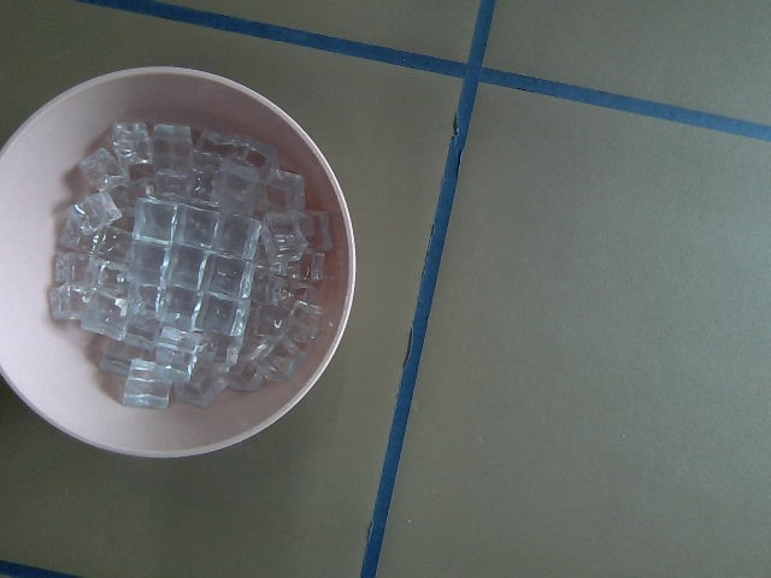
Give your best guess for how wide the ice at (148, 384) is. Measure in inches. Digits only.
Answer:
1.0
Can you measure the ice at (148, 384) to the large pink bowl at (46, 364) (inches)? Digits only.
Answer:
2.2
Please report the distance between the lens and the large pink bowl. Measure in inches. Digits only.
Answer:
12.5
